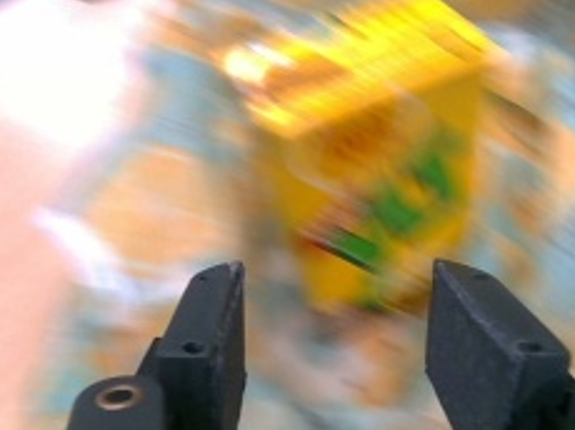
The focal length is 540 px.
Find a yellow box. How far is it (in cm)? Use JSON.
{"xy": [361, 93], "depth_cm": 14.2}
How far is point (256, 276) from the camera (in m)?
0.245
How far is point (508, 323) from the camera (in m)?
0.079
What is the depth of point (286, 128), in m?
0.138
